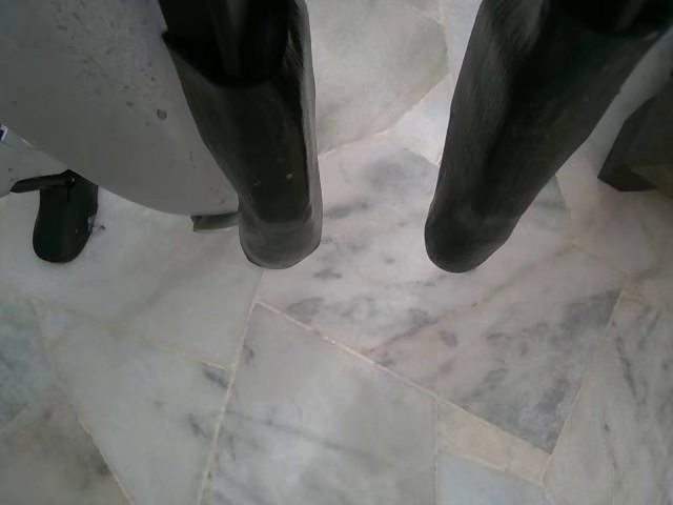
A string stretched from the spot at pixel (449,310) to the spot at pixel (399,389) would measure 14 centimetres.
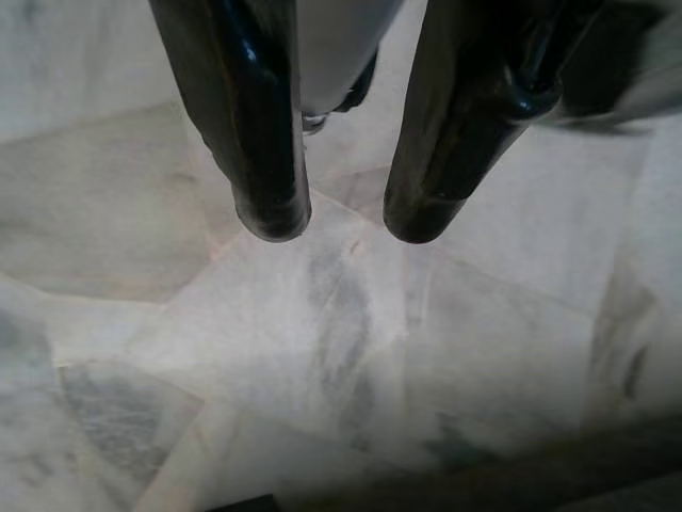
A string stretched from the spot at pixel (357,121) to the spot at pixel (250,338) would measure 35 centimetres.
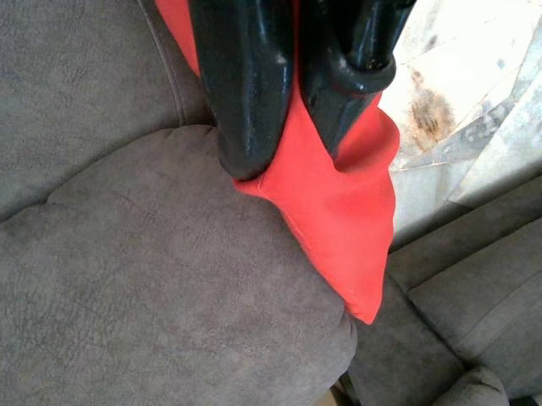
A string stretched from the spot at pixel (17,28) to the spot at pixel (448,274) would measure 93 centimetres.
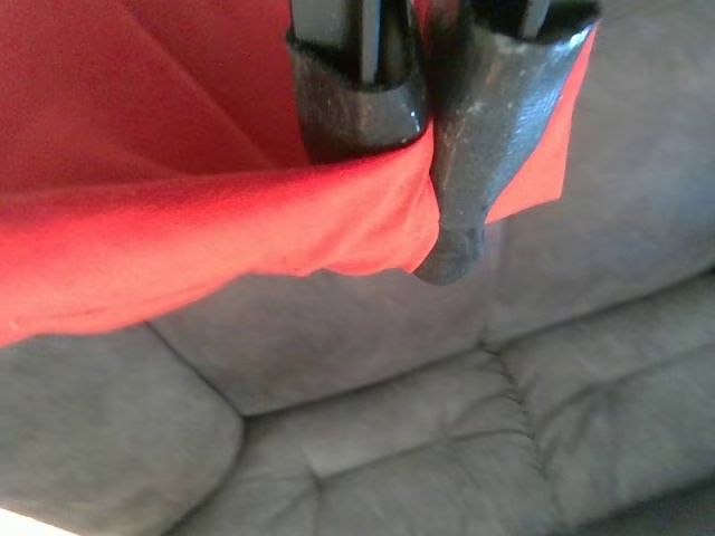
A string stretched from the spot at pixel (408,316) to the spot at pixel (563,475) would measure 42 centimetres.
